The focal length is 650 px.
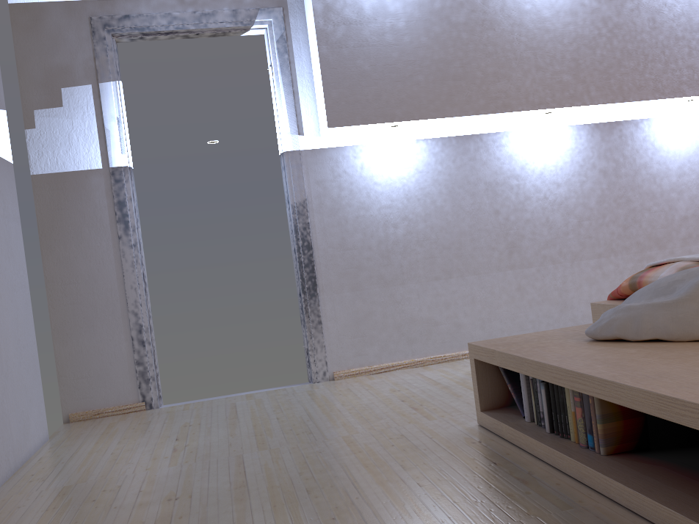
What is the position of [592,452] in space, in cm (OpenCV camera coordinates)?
(67, 52, 179)

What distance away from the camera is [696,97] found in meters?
3.95

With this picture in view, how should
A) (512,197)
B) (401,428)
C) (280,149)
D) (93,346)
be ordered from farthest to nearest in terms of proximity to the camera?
(512,197) > (280,149) > (93,346) > (401,428)

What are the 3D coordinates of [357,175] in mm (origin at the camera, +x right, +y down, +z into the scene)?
(44, -492, 3721)

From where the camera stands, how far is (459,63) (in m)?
3.62

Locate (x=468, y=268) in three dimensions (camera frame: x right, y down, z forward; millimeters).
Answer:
(702, 37, 3842)

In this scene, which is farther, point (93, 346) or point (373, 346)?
point (373, 346)

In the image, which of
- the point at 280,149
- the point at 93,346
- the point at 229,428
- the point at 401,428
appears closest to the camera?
the point at 401,428

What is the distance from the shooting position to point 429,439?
230 centimetres

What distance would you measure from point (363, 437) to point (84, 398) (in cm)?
175

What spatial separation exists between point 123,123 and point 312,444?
209 cm

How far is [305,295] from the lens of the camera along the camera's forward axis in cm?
364

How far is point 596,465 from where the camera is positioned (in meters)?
1.68

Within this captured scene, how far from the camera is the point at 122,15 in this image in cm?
348

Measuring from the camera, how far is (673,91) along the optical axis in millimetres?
3885

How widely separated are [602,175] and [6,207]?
3299 mm

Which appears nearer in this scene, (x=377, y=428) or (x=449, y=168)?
(x=377, y=428)

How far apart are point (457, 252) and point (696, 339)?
6.60 feet

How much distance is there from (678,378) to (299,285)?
2.43 metres

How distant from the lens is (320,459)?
7.25 ft

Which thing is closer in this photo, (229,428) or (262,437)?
(262,437)

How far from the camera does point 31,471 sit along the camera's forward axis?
2.52 m

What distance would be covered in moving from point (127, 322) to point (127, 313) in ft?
0.15
